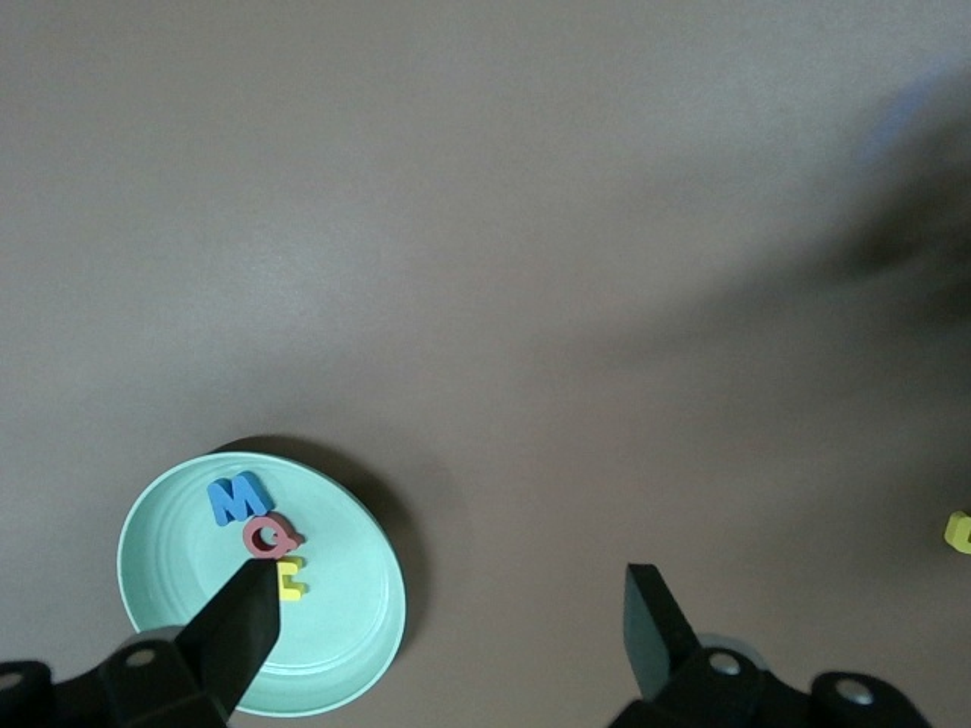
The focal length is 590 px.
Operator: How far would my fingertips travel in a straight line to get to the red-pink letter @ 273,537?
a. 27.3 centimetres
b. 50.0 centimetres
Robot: a
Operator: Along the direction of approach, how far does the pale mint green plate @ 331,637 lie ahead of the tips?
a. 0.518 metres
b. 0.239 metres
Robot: b
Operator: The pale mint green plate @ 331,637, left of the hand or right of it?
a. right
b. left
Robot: b
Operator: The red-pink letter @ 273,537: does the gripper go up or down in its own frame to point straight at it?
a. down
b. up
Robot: a
